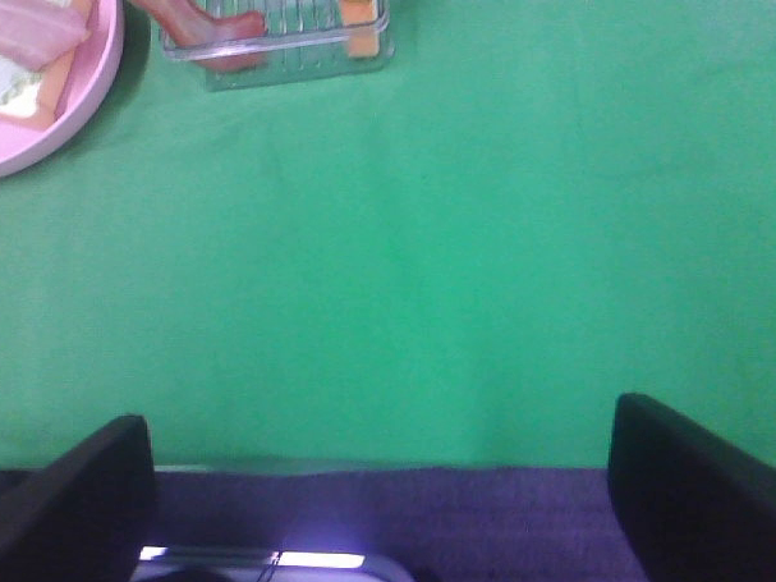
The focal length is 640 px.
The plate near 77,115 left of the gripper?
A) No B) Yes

B

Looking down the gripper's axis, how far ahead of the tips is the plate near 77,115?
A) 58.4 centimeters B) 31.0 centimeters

B

